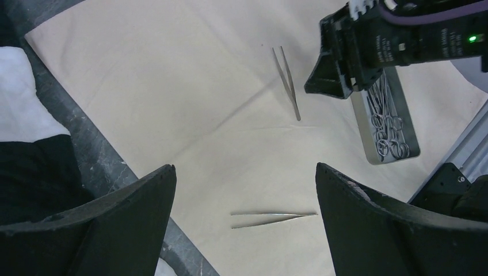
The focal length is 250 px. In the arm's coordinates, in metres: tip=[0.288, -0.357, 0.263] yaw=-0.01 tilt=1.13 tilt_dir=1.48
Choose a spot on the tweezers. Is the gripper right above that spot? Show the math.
Tweezers: at (289, 87)
Where the gripper would land: (220, 188)
Gap right in the image ≈ 0.115 m
Gap up in the image ≈ 0.174 m
Image right, in the arm's axes = (cos(yaw), sin(yaw)) = (cos(-0.01), sin(-0.01)) = (1.000, -0.010)
Image up, in the arm's axes = (-sin(yaw), cos(yaw)) = (0.010, 1.000)
Move = gap right × image right + gap up × image up = 0.115 × (1.000, -0.010) + 0.174 × (0.010, 1.000) = (0.117, 0.173) m
Goal = tip + move = (0.288, -0.357) + (0.117, 0.173) = (0.405, -0.184) m
Length of the move = √(0.117² + 0.173²) = 0.209 m
Lined up (within 0.02 m)? 0.209 ≥ 0.02, so no
